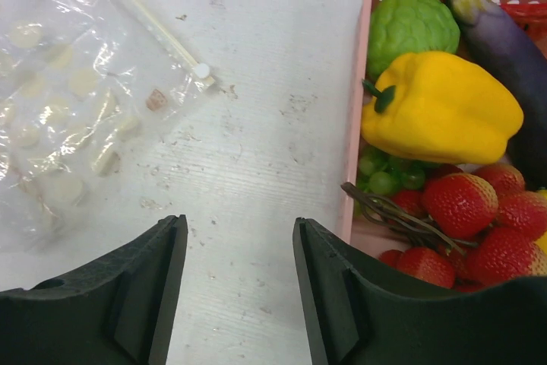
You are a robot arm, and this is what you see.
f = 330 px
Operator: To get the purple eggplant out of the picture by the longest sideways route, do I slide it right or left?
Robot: left
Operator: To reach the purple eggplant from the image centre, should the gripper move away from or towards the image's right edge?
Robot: towards
